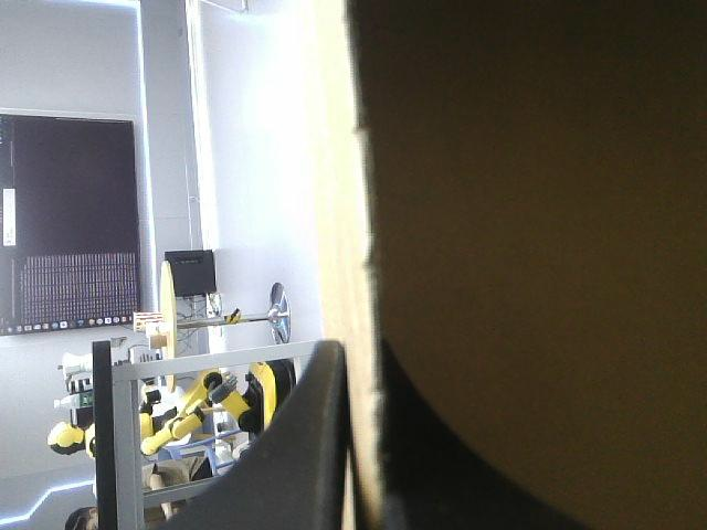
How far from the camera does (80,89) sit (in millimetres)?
4351

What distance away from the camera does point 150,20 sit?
4608 millimetres

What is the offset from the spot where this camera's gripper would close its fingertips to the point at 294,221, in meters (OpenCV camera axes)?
(-0.348, -0.136, 3.337)

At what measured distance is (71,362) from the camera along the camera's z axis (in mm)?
3327

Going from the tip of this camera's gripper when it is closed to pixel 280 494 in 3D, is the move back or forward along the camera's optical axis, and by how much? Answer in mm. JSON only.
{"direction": "back", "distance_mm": 55}

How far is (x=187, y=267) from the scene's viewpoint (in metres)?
4.66

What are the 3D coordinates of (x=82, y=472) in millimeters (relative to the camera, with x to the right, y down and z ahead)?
(-2070, 1822, 4286)

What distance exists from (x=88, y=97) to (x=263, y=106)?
1607 mm

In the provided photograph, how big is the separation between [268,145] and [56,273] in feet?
6.47

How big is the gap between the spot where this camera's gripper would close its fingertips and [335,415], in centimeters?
3.1

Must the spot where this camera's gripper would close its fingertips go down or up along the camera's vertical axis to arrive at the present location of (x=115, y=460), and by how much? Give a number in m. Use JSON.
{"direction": "down", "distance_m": 0.671}

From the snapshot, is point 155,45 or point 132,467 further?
point 155,45

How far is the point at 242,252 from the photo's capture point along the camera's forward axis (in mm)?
4286

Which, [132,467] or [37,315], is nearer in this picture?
[132,467]

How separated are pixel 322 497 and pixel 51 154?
4793mm

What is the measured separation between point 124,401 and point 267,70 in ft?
8.30

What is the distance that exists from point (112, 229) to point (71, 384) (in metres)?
1.50

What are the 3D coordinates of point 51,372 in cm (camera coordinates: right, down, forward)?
(-226.3, 102.8, 419.9)

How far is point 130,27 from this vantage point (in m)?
4.54

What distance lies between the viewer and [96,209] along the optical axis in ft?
14.24

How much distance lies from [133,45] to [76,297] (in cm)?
209.4

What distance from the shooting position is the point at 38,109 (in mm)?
4218

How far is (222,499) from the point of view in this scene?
6.4 cm

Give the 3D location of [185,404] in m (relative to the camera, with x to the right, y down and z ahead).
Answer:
(-1.296, 1.322, 4.347)

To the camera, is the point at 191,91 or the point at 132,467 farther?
the point at 191,91
